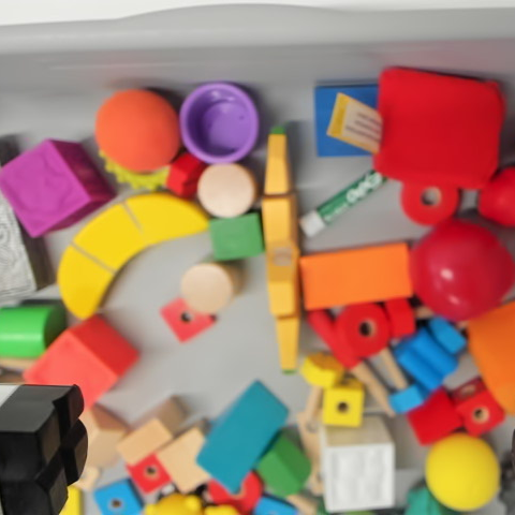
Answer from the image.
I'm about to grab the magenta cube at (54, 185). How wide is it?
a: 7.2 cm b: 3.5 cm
a: 7.2 cm
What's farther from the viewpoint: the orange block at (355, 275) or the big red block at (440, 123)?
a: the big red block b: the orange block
b: the orange block
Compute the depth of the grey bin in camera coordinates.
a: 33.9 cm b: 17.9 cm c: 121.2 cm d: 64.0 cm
a: 33.9 cm
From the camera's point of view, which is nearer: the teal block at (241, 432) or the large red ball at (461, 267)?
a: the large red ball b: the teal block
a: the large red ball
